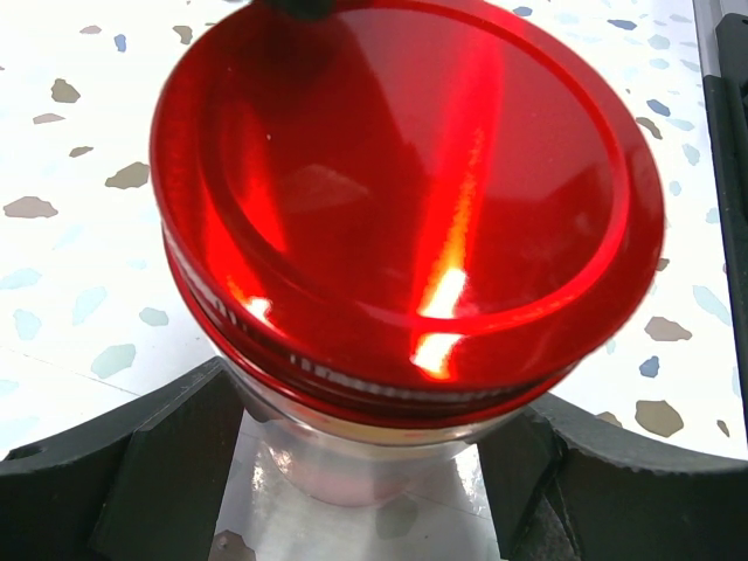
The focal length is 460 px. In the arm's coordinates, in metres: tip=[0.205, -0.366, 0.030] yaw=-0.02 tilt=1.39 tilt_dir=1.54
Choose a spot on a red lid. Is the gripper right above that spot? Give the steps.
Red lid: pixel (409, 195)
Where the gripper would land: (356, 359)
Error right in the image ≈ 0.003 m
Error up in the image ≈ -0.018 m (as if seen from straight overhead; perspective puts the point's pixel above the landing spot)
Image right, in the arm's axes = (cos(yaw), sin(yaw)) = (cos(-0.02), sin(-0.02)) = (1.000, -0.020)
Image up, in the arm's axes = (-sin(yaw), cos(yaw)) = (0.020, 1.000)
Move = error right × image right + error up × image up = 0.003 × (1.000, -0.020) + (-0.018) × (0.020, 1.000) = (0.003, -0.018) m
New position = tip + move = (0.205, -0.366) + (0.003, -0.018) = (0.208, -0.384) m
Length of the move = √(0.003² + (-0.018)²) = 0.018 m
Lined up (within 0.02 m)? 0.018 < 0.02, so yes
